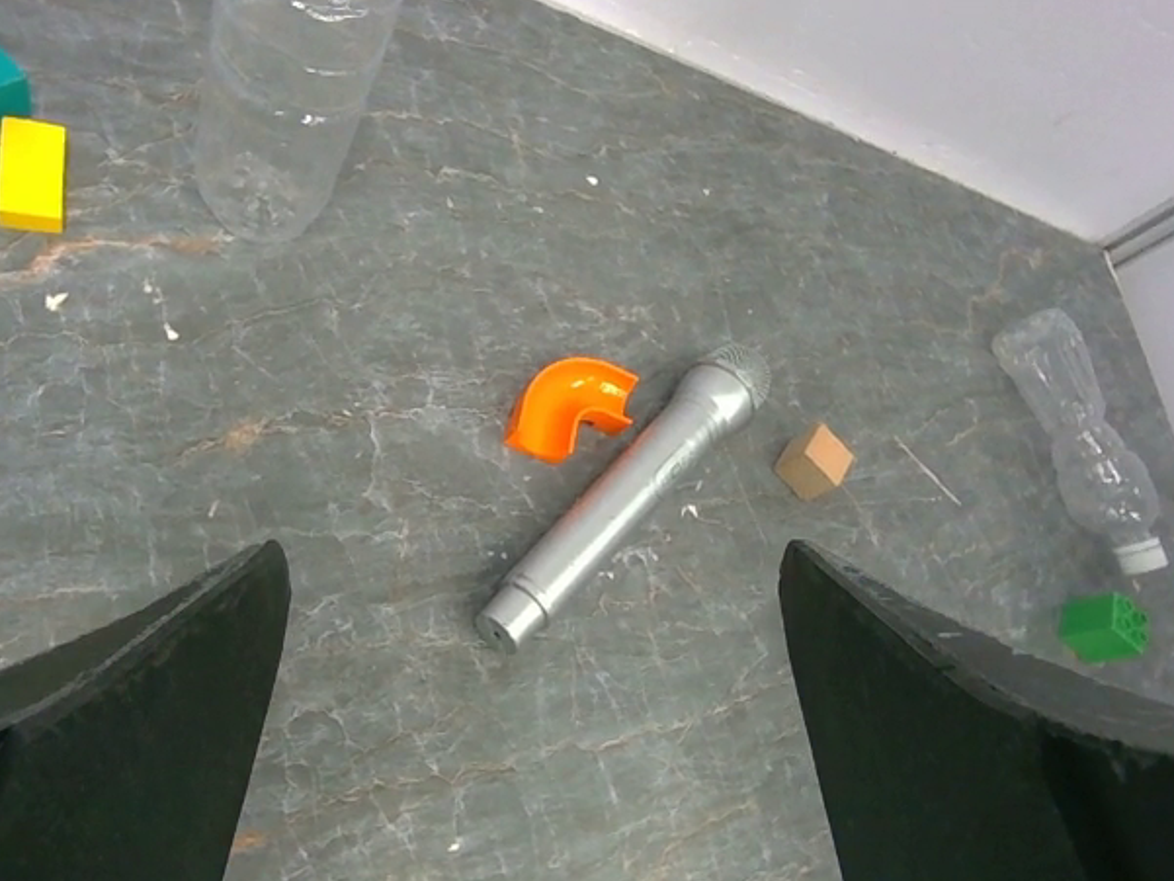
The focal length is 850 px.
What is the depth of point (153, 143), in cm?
40.9
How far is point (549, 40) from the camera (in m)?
0.578
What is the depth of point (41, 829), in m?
0.076
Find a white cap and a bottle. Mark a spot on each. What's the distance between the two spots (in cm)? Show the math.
White cap: at (1143, 557), depth ≈ 61.9 cm
Bottle: at (1040, 348), depth ≈ 66.0 cm
Difference in the image plane ≈ 16.8 cm
Depth difference = 66.0 − 61.9 = 4.1 cm
Distance = √(difference in the image plane² + depth difference²) = √(16.8² + 4.1²) = 17.3 cm
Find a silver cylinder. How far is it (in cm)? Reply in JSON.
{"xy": [717, 397], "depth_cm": 46.6}
